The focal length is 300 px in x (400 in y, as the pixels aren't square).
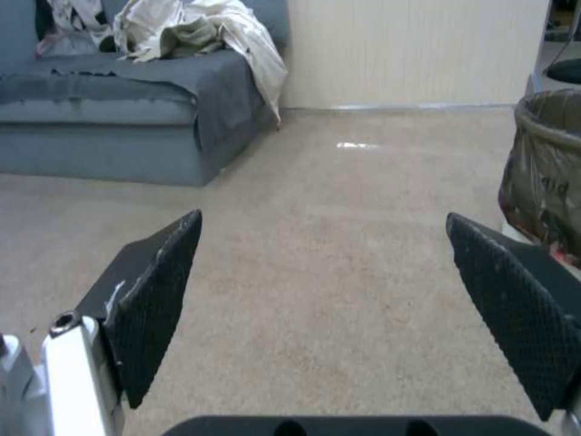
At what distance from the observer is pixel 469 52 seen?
1.293 m

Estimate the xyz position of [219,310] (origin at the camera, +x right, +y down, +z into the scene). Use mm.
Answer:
(-128, 122, 537)

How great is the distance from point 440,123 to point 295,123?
62.5cm

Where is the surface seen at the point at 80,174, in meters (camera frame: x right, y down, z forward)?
(-0.780, -0.133, 1.094)

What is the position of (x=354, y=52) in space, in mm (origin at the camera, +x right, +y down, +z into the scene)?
(305, -598, 1396)

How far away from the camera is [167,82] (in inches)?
33.11

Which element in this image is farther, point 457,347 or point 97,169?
point 97,169

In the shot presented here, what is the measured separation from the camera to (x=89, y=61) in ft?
3.899

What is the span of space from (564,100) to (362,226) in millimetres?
419

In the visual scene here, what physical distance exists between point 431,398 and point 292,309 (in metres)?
0.238

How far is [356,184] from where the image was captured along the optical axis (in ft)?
2.995

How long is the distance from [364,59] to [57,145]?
1299mm

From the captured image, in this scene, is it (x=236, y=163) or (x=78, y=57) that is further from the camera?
(x=78, y=57)

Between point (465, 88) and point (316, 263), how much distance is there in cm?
115.7

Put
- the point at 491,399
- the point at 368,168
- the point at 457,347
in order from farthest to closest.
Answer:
the point at 368,168 > the point at 457,347 > the point at 491,399

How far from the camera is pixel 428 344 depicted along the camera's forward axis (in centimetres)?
45.5

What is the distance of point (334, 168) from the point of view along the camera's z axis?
100.5cm

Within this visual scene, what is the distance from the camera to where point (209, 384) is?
42.7cm

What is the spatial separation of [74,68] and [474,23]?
157.2 cm

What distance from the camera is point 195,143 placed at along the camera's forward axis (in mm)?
897

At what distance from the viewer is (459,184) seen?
0.879 meters

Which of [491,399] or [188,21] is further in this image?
[188,21]

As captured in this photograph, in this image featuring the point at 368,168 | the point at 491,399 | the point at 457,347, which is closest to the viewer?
the point at 491,399
